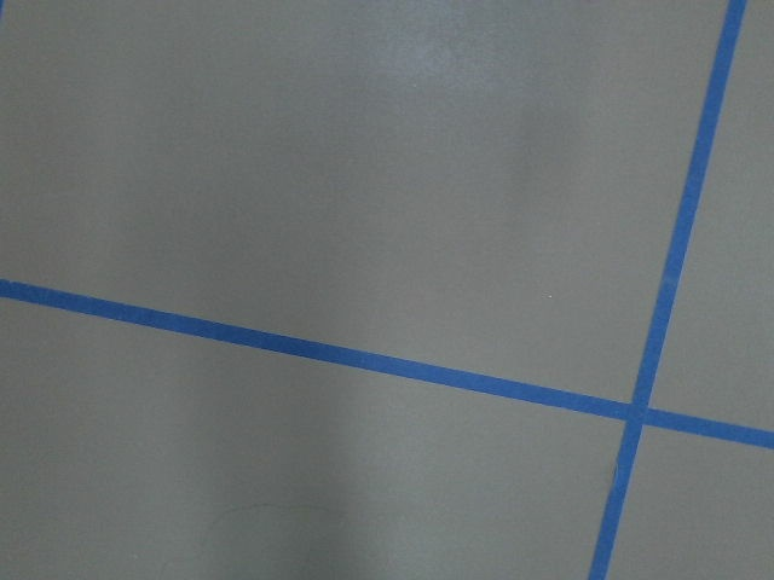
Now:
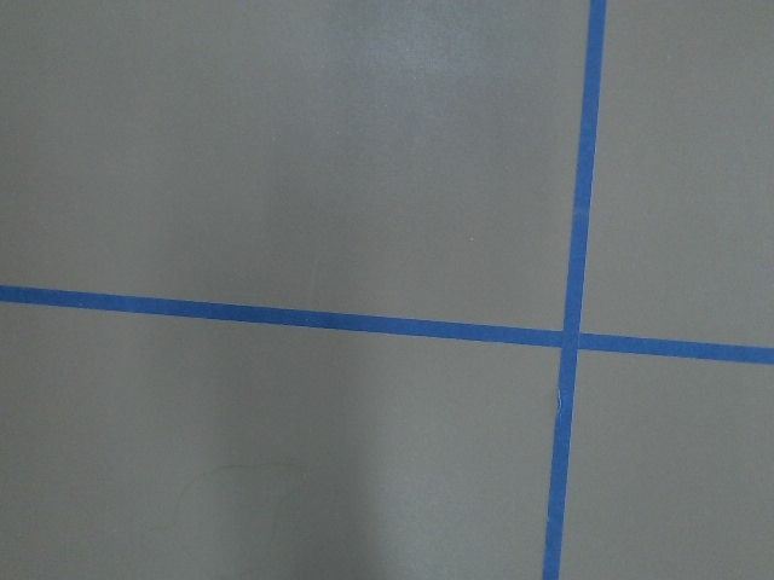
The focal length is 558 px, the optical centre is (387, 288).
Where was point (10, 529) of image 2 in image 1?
[22, 542]
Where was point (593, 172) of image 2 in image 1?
[689, 239]
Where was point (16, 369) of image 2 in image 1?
[40, 376]
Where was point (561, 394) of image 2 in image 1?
[619, 469]
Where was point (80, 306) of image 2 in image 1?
[116, 317]
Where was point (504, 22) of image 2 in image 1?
[619, 60]
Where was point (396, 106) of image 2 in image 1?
[486, 140]
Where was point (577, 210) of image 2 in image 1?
[666, 278]
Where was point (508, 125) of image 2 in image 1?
[606, 176]
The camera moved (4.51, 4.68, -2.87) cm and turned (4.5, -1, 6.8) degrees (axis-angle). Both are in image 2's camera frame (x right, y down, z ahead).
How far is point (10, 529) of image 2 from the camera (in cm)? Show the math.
Match in image 1: (22, 542)
Lens distortion: small
Without the rotation = (22, 542) rotated by (-4.5, 1, -6.8) degrees = (57, 637)
Parallax in y = 637 − 529 = 108 px
Pixels from centre = 637 − 288 = 349 px
Depth = (focal length × move down − pixels from centre × move ahead) / parallax = (558 × 4.68 − 349 × (-2.87)) / 108 = (2611.44 − (-1001.63)) / 108 = 3613.07 / 108 = 33.5 cm
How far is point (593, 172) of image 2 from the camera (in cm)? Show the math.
Match in image 1: (689, 239)
Lens distortion: small
Without the rotation = (689, 239) rotated by (-4.5, 1, -6.8) degrees = (694, 247)
Parallax in x = 694 − 593 = 101 px
Pixels from centre = 694 − 387 = 307 px
Depth = (focal length × move right − pixels from centre × move ahead) / parallax = (558 × 4.51 − 307 × (-2.87)) / 101 = (2516.58 − (-881.09)) / 101 = 3397.67 / 101 = 33.6 cm
